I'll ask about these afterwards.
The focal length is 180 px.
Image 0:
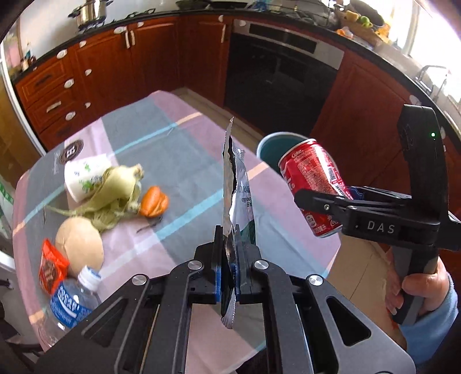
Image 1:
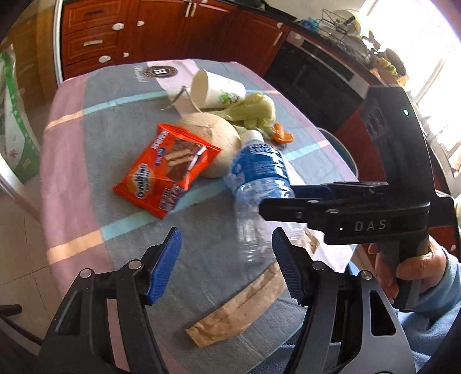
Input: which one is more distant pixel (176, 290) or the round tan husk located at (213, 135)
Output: the round tan husk located at (213, 135)
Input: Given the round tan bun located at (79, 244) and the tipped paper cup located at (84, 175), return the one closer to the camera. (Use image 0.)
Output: the round tan bun
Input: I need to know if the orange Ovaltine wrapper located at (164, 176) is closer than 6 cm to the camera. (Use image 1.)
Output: no
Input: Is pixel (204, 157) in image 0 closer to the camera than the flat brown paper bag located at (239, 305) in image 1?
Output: no
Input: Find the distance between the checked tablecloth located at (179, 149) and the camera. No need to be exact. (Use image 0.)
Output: 33 cm
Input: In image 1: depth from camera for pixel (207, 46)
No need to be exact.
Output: 108 cm
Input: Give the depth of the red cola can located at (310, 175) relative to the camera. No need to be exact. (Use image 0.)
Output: 16 cm
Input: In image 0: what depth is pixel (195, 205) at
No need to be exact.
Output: 27 cm
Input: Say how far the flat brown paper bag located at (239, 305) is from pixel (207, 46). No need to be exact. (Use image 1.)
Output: 156 cm
